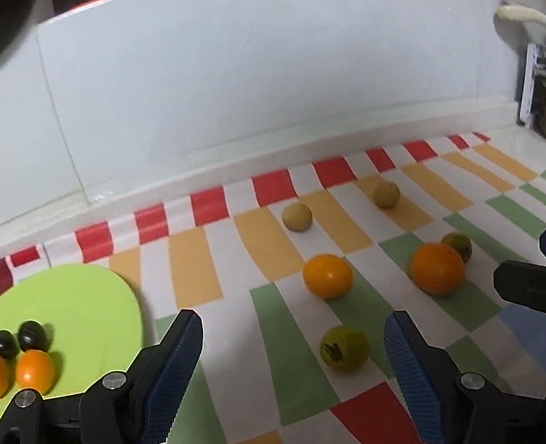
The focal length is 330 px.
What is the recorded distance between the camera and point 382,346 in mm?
195

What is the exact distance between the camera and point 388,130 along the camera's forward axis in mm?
404

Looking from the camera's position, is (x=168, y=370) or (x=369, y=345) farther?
(x=369, y=345)

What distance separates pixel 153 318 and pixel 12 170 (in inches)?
9.13

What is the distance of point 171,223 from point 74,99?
167mm

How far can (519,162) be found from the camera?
1.202 feet

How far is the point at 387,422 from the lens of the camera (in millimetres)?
152

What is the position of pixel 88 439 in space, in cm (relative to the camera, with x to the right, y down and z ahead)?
(-4.0, 4.6, 5.1)

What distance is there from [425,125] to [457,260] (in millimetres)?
283

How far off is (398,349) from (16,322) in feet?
1.053

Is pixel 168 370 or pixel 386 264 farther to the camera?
pixel 386 264

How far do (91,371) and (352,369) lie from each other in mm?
180

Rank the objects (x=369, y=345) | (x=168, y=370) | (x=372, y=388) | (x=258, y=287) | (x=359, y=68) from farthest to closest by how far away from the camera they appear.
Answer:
(x=359, y=68) > (x=258, y=287) > (x=369, y=345) > (x=372, y=388) > (x=168, y=370)

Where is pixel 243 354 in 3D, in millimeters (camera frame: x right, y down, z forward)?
(-20, 87, 206)

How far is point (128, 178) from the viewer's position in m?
0.335

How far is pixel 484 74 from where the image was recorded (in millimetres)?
433

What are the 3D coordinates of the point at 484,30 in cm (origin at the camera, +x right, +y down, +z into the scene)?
(33.1, -31.2, 38.7)

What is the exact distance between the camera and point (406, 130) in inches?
16.28

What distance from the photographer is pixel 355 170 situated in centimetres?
38.5

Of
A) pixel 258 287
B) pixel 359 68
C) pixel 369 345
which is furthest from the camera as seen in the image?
pixel 359 68

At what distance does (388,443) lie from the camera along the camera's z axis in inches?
5.56

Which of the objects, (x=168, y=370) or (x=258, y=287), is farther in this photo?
(x=258, y=287)

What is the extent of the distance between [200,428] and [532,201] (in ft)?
1.291
